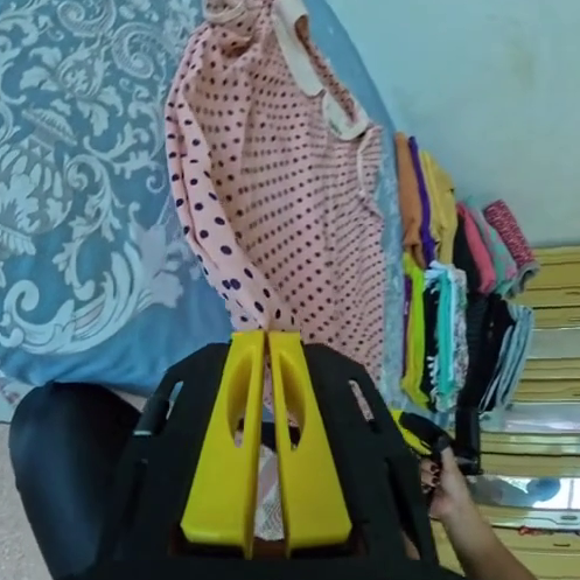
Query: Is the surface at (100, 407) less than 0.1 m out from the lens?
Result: No
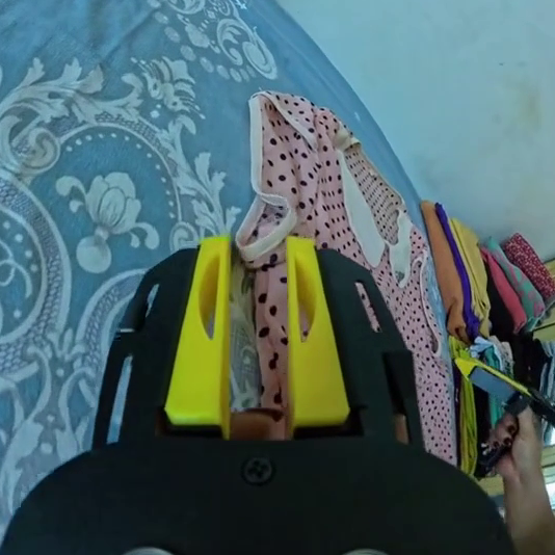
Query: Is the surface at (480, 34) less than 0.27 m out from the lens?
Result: No
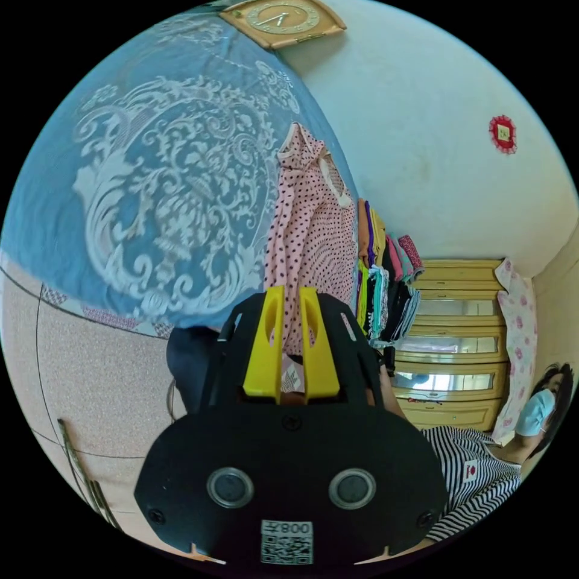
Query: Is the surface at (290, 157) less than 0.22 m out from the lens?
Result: No
